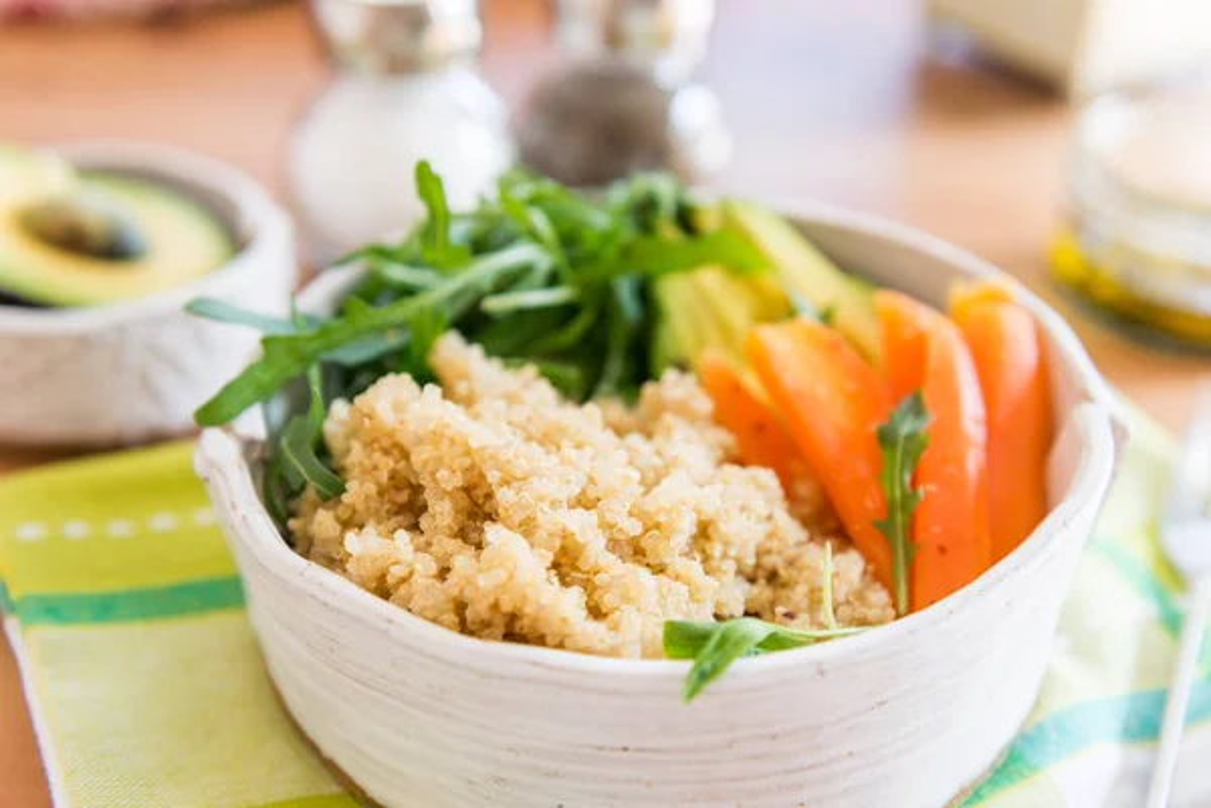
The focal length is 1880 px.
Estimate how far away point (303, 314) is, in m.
0.358
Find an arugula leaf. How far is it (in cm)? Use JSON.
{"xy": [344, 334], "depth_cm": 34.4}
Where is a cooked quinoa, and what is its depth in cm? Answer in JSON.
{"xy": [566, 512], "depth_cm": 29.5}
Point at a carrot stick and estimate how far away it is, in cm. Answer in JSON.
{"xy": [951, 473], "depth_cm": 32.8}
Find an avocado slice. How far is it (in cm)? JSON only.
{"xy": [810, 273], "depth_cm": 38.3}
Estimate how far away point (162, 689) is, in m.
0.333
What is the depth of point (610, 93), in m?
0.493
